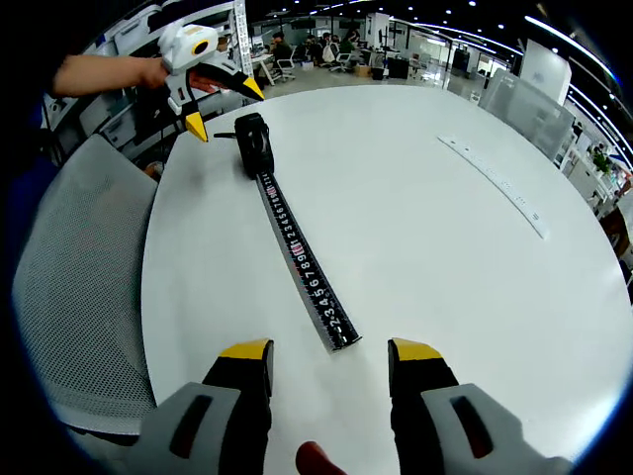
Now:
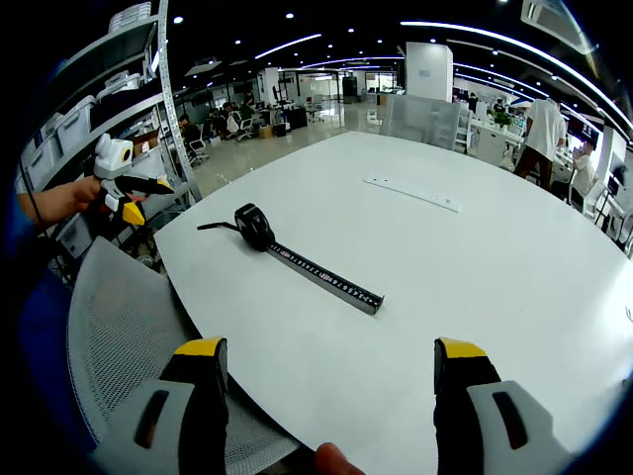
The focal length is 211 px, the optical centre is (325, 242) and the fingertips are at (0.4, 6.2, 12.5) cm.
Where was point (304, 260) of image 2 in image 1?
[286, 210]
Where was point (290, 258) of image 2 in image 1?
[272, 200]
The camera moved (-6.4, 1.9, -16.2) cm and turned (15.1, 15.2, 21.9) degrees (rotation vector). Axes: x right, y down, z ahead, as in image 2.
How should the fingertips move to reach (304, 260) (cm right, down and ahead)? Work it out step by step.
In image 1: (286, 210)
Lens distortion: small
Corrected for the turn = (286, 210) rotated by (-15.1, -15.2, -21.9) degrees = (225, 295)
Shift in x = 225 − 304 = -79 px
Pixels from centre = 225 − 325 = -100 px
Depth = (focal length × move right − pixels from centre × move ahead) / shift = (211 × (-6.4) − (-100) × (-16.2)) / (-79) = (-1350.4 − 1620) / (-79) = -2970.4 / (-79) = 37.6 cm
Right of the camera = (x − centre x) × depth / focal length = (304 − 325) × 37.6 / 211 = -3.7 cm
Down from the camera = (y − centre y) × depth / focal length = (260 − 242) × 37.6 / 211 = 3.2 cm
Offset = (right, down, depth) − fingertips = (-3.7, 3.2, 37.6) − (0.4, 6.2, 12.5) = (-4.1, -3.0, 25.1) cm
Between the fingers? no
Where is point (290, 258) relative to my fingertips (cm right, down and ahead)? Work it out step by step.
In image 1: (272, 200)
Lens distortion: small
Corrected for the turn = (272, 200) rotated by (-15.1, -15.2, -21.9) degrees = (205, 290)
Shift in x = 205 − 290 = -85 px
Pixels from centre = 205 − 325 = -120 px
Depth = (focal length × move right − pixels from centre × move ahead) / shift = (211 × (-6.4) − (-120) × (-16.2)) / (-85) = (-1350.4 − 1944) / (-85) = -3294.4 / (-85) = 38.8 cm
Right of the camera = (x − centre x) × depth / focal length = (290 − 325) × 38.8 / 211 = -6.4 cm
Down from the camera = (y − centre y) × depth / focal length = (258 − 242) × 38.8 / 211 = 2.9 cm
Offset = (right, down, depth) − fingertips = (-6.4, 2.9, 38.8) − (0.4, 6.2, 12.5) = (-6.8, -3.3, 26.3) cm
Between the fingers? no
